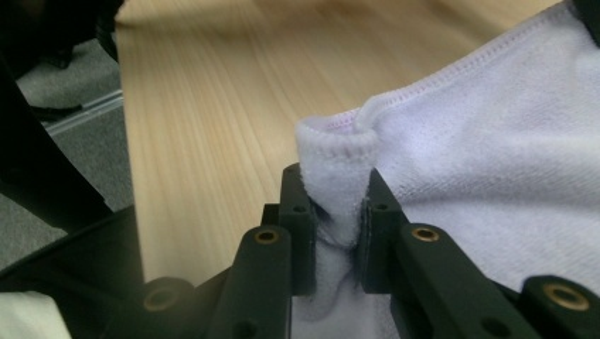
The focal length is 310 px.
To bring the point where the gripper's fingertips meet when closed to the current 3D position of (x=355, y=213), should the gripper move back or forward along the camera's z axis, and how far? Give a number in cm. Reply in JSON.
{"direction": "back", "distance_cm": 2.6}

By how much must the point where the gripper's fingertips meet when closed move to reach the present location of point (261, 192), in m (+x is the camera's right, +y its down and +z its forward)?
(-0.025, 0.002, 0.021)

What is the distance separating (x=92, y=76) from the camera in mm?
1296

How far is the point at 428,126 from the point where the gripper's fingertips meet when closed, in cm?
5.1

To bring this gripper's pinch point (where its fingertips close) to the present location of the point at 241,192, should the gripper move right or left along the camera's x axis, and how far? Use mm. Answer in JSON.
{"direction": "left", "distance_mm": 34}

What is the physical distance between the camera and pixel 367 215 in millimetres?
80

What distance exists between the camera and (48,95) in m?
1.28

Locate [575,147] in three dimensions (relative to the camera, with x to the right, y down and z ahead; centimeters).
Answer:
(9.1, -0.7, 10.0)

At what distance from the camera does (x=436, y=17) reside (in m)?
0.17

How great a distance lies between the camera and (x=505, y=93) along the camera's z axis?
0.13 m

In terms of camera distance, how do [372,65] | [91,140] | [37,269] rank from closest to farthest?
[372,65] < [37,269] < [91,140]

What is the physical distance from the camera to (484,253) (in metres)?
0.09

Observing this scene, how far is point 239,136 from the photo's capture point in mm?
151

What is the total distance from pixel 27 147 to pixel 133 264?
16.6 centimetres

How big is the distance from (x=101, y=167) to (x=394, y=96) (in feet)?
3.82

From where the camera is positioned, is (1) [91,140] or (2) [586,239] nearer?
(2) [586,239]

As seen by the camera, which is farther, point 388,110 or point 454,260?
point 388,110

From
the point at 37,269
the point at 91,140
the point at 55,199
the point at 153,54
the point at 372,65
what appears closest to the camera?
the point at 372,65

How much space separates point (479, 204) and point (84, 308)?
0.23 metres

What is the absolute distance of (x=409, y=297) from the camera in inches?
2.63

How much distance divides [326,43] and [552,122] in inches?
4.52

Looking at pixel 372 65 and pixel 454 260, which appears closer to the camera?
pixel 454 260

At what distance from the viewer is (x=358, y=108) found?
0.14 meters

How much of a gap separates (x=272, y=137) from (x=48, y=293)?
0.19m

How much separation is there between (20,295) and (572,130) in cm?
31.3

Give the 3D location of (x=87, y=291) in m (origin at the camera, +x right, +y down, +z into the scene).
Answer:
(-0.143, 0.082, 0.205)

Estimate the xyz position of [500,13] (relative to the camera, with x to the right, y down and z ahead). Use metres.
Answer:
(0.110, -0.086, 0.167)
